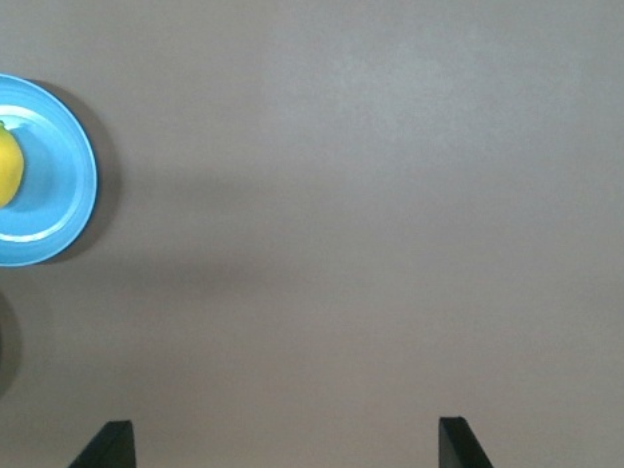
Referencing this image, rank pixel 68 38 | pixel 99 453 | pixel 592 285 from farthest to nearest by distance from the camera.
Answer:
pixel 592 285
pixel 68 38
pixel 99 453

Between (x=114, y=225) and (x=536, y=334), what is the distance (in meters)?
0.501

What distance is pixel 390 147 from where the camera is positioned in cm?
55.9

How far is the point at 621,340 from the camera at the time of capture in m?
0.604

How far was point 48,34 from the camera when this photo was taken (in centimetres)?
53.4

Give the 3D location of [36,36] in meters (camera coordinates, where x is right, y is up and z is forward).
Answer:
(-0.283, 0.203, 0.535)

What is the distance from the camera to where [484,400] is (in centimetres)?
61.8

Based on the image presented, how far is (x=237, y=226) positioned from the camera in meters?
0.575

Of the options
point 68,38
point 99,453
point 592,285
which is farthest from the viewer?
point 592,285

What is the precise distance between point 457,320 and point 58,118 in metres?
0.489

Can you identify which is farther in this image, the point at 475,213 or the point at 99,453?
the point at 475,213

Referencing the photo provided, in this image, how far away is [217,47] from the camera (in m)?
0.538

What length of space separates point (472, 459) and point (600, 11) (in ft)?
1.854

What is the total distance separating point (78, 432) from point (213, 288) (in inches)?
9.78

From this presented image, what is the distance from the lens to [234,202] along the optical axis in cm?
56.9

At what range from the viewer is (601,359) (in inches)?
23.94

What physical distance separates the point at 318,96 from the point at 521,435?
473 mm

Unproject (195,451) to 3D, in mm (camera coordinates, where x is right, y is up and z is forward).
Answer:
(-142, -265, 628)

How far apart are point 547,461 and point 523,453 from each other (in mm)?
34

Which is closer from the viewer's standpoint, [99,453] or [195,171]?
[99,453]

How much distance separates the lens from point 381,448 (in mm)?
629

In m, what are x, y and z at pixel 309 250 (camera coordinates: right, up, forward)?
(-0.003, -0.019, 0.580)
